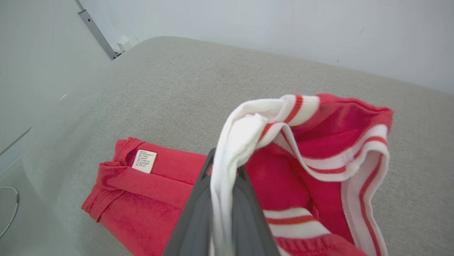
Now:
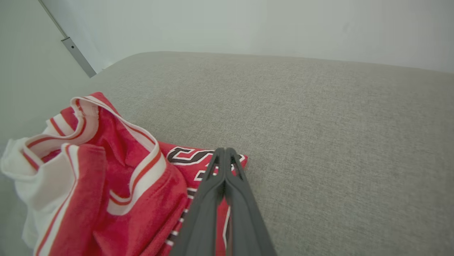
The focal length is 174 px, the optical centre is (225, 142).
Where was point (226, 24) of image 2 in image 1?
[245, 11]
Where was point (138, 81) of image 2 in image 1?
[160, 75]
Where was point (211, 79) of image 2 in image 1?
[227, 82]
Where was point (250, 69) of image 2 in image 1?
[263, 74]
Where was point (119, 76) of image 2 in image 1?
[141, 66]
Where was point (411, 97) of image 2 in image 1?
[400, 120]
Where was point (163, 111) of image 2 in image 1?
[184, 111]
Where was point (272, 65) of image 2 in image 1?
[284, 71]
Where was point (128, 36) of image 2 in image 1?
[145, 13]
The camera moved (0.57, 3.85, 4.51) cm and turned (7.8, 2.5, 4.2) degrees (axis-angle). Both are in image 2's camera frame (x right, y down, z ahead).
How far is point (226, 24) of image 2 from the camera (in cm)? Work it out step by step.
Match in image 1: (245, 11)
Lens distortion: small
With the camera's turn undone = (245, 11) rotated by (-7.8, -2.5, -4.2) degrees = (228, 44)
Parallax in y = 44 - 24 = 20 px
Pixels from centre = 44 - 142 = -98 px
Depth = (focal length × move down - pixels from centre × move ahead) / parallax = (174 × 3.85 - (-98) × 4.51) / 20 = (669.9 - (-441.98)) / 20 = 1111.88 / 20 = 55.6 cm
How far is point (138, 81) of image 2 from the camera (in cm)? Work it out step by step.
Match in image 1: (160, 75)
Lens distortion: small
With the camera's turn undone = (160, 75) rotated by (-7.8, -2.5, -4.2) degrees = (150, 105)
Parallax in y = 105 - 81 = 24 px
Pixels from centre = 105 - 142 = -37 px
Depth = (focal length × move down - pixels from centre × move ahead) / parallax = (174 × 3.85 - (-37) × 4.51) / 24 = (669.9 - (-166.87)) / 24 = 836.77 / 24 = 34.9 cm
